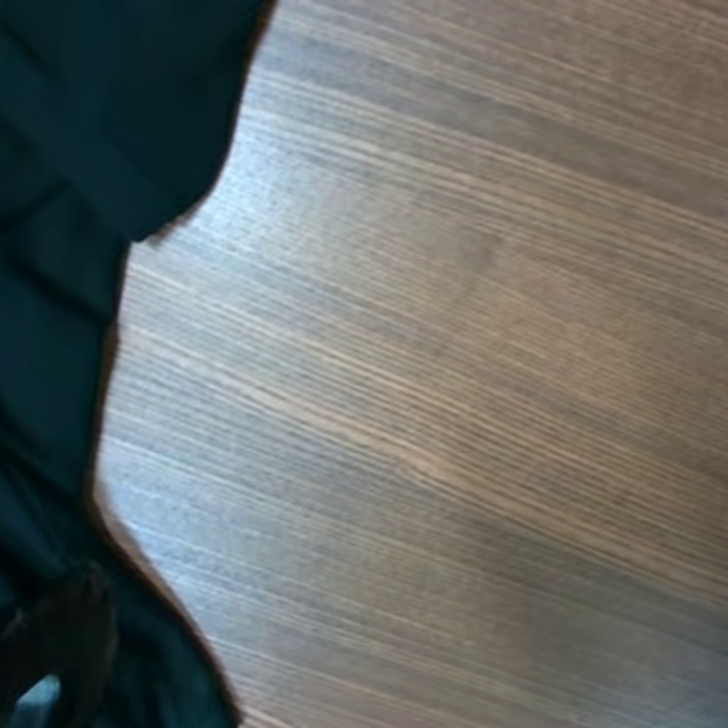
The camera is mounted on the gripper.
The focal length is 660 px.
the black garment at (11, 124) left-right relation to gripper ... Left.
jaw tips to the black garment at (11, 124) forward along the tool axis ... 18 centimetres.
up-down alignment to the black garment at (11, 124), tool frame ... Up 5 centimetres.
